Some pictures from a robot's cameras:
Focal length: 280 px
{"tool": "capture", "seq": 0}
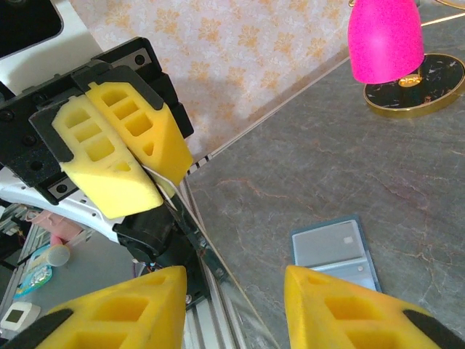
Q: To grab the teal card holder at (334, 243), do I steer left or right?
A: right
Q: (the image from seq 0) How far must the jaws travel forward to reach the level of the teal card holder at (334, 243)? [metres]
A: 0.248 meters from the fingertips.
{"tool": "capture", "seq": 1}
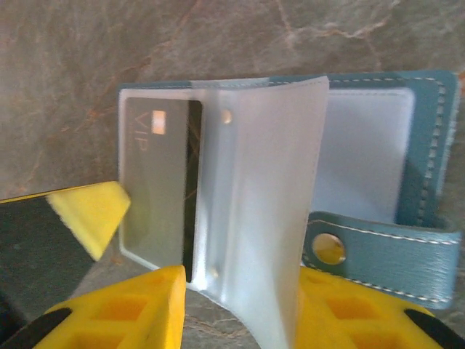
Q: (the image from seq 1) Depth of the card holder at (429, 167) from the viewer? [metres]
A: It's about 0.080 meters away.
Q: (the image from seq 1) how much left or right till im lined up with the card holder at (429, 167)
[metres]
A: Roughly 0.055 meters to the right for the card holder at (429, 167).
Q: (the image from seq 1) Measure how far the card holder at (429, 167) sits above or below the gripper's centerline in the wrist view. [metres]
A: 0.039 meters up relative to the gripper axis.
